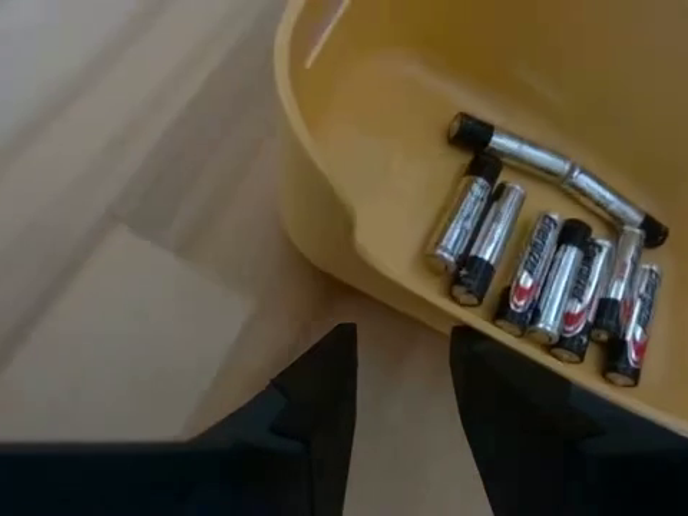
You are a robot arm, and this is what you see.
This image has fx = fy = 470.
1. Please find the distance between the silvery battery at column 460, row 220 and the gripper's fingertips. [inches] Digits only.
1.8
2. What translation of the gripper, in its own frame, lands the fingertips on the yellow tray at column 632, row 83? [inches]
right by 2.9, up by 2.3, forward by 2.1
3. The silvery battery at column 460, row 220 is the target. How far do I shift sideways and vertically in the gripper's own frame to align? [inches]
right by 0.8, up by 0.8
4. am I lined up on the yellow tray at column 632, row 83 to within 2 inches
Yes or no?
No.
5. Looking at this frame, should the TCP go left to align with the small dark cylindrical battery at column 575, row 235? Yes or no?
No.
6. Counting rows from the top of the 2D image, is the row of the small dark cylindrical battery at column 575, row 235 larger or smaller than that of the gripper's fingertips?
Smaller.
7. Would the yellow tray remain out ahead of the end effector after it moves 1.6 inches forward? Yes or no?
Yes.
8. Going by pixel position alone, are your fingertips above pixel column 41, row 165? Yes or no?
No.
